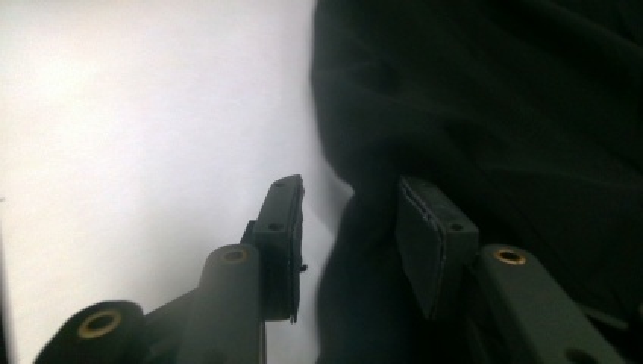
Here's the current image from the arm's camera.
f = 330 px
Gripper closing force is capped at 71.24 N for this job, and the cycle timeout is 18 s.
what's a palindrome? It's a word or phrase that reads the same forwards and backwards.
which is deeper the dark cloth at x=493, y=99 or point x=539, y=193 dark cloth at x=493, y=99
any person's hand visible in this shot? No, no hand visible
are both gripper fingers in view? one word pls Yes
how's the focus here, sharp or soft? Soft, somewhat blurry
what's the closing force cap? 71.24 N
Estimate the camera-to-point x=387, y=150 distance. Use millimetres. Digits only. 132
